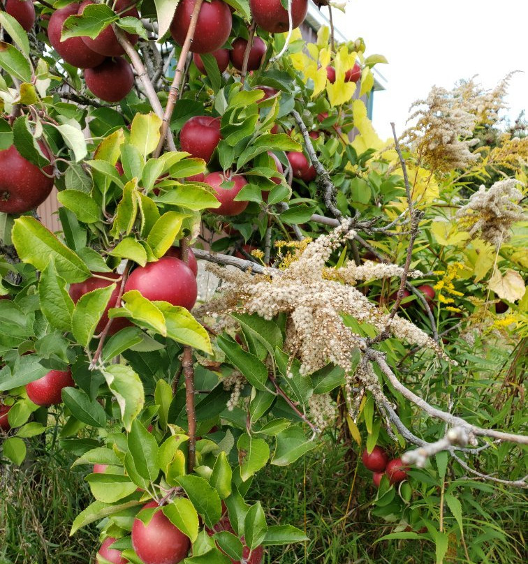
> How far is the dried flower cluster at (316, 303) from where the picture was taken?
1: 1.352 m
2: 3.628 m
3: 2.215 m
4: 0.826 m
4: 0.826 m
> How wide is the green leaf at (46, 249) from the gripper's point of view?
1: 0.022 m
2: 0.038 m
2: 0.038 m
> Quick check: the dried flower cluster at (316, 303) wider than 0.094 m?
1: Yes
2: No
1: Yes
